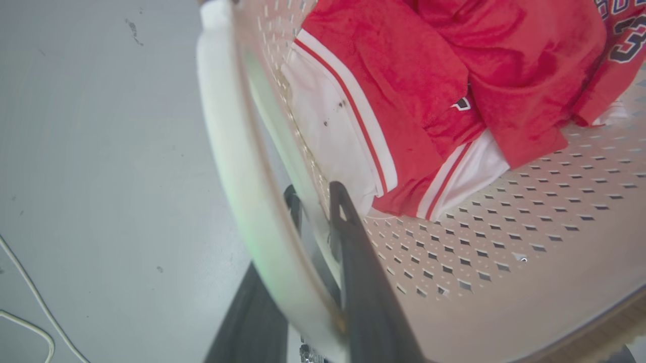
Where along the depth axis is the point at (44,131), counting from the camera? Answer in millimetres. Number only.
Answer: 359
